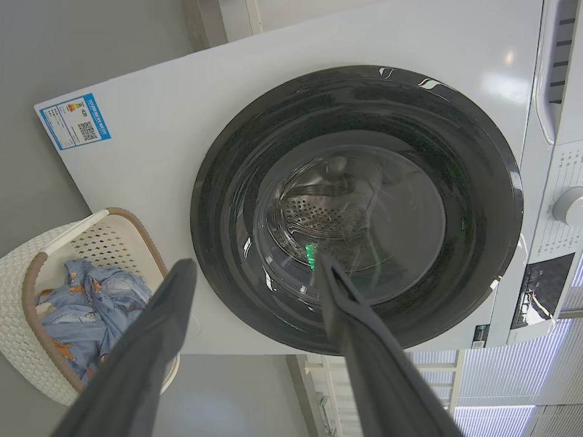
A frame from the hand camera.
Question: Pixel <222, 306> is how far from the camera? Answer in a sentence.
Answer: Pixel <222, 306> has a depth from the camera of 58 cm.

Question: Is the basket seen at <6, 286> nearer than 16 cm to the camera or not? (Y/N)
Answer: N

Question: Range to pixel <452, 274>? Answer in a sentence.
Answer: The camera's distance to pixel <452, 274> comes out to 48 cm.

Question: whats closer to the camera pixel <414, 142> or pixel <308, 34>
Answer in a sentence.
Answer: Looking at pixel <414, 142> and pixel <308, 34>, what sits nearer the lens is pixel <308, 34>.

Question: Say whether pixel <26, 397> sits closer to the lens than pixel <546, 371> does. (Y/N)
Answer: Y

